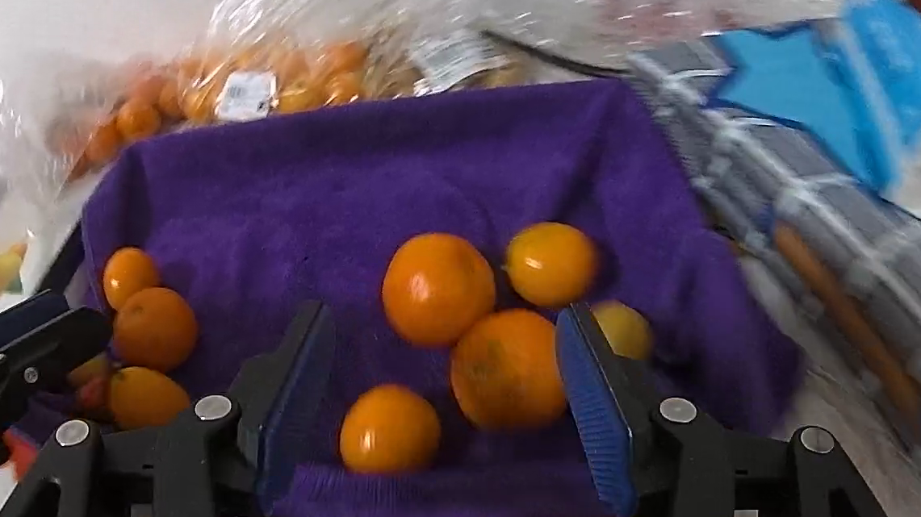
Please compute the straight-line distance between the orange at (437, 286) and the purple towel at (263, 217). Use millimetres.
142 mm

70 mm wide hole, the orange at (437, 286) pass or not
yep

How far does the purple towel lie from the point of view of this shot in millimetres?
266 mm

